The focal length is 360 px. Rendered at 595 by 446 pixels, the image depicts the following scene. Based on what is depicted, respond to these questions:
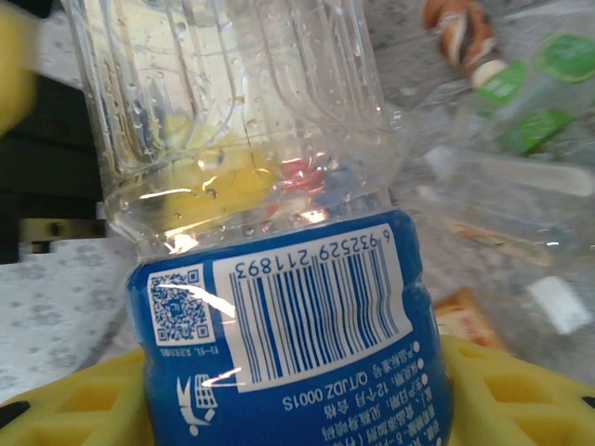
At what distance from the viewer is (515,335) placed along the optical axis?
0.240 metres

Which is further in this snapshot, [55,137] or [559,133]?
[559,133]

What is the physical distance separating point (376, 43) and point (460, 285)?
46.4 centimetres

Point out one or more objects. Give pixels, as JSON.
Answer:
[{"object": "clear blue-labelled bottle", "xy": [280, 280]}]

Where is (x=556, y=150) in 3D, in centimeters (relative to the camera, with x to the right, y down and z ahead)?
(20.9, -6.0, 29.2)

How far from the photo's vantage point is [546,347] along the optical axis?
226 millimetres

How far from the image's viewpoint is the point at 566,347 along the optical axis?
0.219 m

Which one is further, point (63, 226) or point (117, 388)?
point (63, 226)

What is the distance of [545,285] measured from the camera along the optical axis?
0.203m

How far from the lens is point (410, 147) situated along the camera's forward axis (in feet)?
1.322

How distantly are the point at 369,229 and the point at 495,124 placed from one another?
0.275 metres

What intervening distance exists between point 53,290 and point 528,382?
70.7cm

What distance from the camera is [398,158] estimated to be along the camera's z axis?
40.5 cm

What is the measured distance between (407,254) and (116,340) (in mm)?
659

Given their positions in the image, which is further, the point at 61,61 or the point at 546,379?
the point at 61,61

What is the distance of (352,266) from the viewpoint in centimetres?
6.1

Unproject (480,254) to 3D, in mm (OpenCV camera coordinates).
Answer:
(144, 24, 286)

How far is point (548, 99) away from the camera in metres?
0.272
